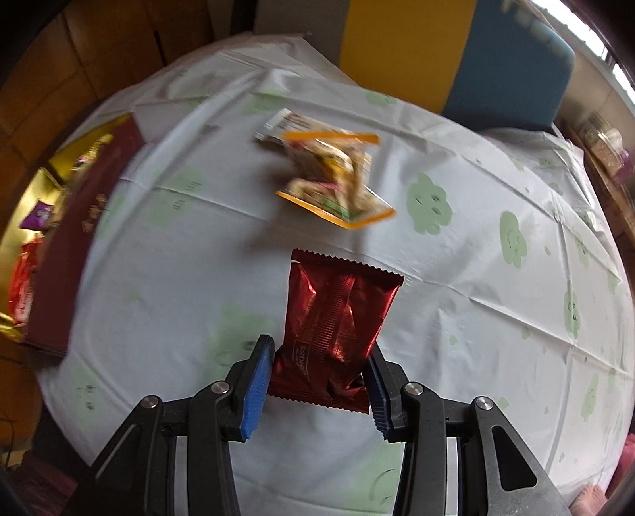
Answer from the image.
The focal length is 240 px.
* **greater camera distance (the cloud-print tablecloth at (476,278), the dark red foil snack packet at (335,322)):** the cloud-print tablecloth
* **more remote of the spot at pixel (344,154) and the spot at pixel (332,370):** the spot at pixel (344,154)
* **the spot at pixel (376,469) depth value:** 4.4 inches
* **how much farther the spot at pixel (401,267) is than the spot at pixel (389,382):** 3.2 inches
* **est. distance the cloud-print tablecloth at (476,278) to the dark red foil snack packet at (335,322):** 5.4 inches
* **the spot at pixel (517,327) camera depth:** 5.9 inches
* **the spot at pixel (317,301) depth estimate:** 4.2 inches
